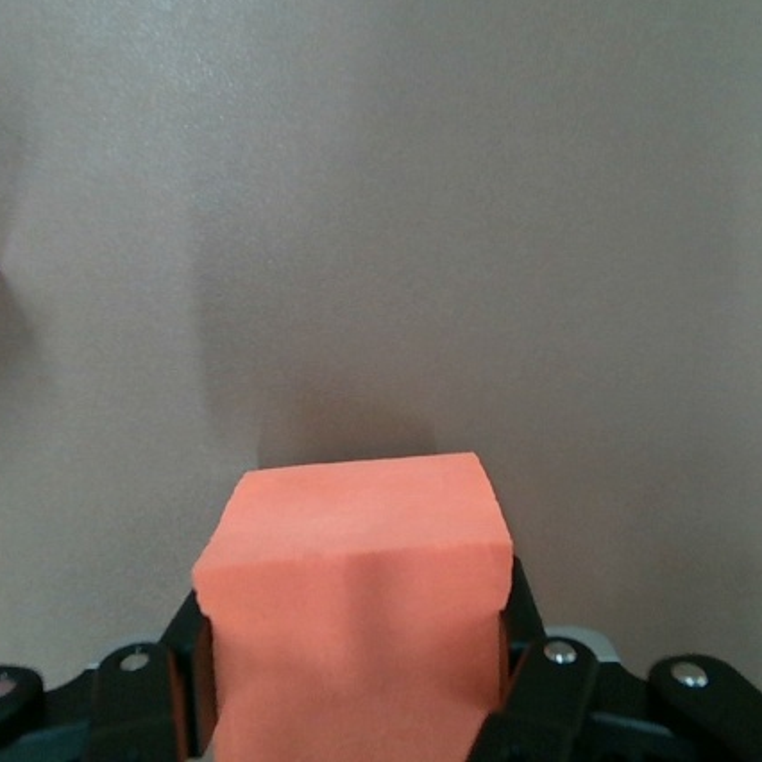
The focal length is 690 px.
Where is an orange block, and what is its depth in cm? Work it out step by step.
Location: (353, 582)
Endpoints: (203, 608), (499, 608)
Span in the image = 499 − 203 = 296 px
True span ≈ 5.4 cm
Depth = focal length × true span / span in the image = 690 × 5.4 / 296 = 12.6 cm
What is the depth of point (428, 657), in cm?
12.7
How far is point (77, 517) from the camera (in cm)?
18.8
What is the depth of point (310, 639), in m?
0.125
